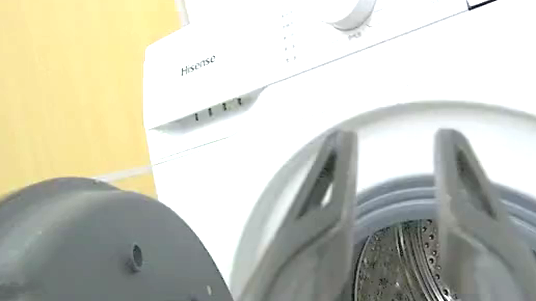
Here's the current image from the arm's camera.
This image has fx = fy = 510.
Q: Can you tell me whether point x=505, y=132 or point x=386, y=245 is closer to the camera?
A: point x=505, y=132
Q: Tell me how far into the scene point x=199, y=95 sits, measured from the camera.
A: 53.2 cm
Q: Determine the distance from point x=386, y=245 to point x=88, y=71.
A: 81.7 cm
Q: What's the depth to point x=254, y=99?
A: 48.2 cm
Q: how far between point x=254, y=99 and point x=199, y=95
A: 7.3 cm
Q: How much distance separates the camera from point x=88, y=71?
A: 108.5 cm
